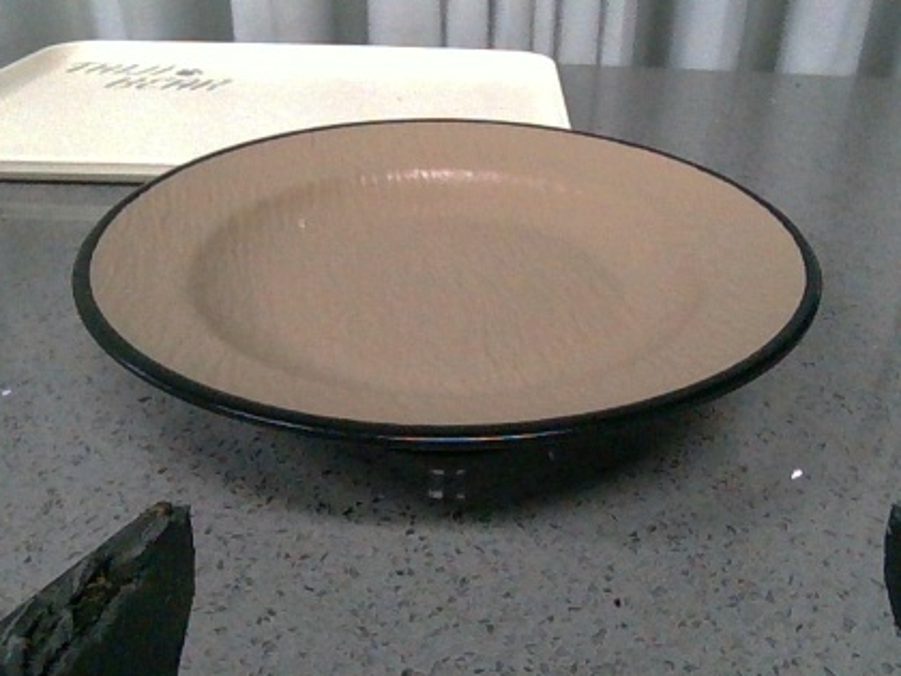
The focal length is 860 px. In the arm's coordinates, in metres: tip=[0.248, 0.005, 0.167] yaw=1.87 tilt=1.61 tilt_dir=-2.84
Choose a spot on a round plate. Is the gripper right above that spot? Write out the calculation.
Round plate: pixel (404, 284)
Spot straight below the gripper: below the image
Offset right in the image ≈ -0.025 m
Offset up in the image ≈ 0.196 m
Image right, in the arm's axes = (cos(yaw), sin(yaw)) = (cos(1.87), sin(1.87)) = (-0.295, 0.956)
Image up, in the arm's axes = (-sin(yaw), cos(yaw)) = (-0.956, -0.295)
Move = offset right · image right + offset up · image up = -0.025 · (-0.295, 0.956) + 0.196 · (-0.956, -0.295) = (-0.180, -0.082) m
Goal = tip + move = (0.248, 0.005) + (-0.180, -0.082) = (0.068, -0.077) m
Distance to move = √((-0.180)² + (-0.082)²) = 0.198 m
Lined up (within 0.02 m)? 0.198 ≥ 0.02, so no
